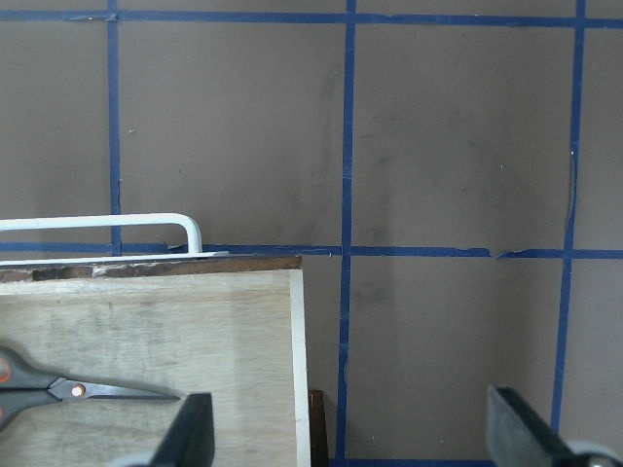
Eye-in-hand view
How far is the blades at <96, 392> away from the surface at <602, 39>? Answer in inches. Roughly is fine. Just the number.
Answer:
23
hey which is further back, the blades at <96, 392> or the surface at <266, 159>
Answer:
surface at <266, 159>
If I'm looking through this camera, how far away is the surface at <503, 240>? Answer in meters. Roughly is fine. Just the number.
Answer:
0.47
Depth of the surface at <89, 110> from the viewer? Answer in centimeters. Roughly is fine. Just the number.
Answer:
46
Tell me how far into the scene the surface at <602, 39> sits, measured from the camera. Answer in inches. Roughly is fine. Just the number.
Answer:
18
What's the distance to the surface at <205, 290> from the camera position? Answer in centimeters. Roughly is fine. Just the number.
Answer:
36
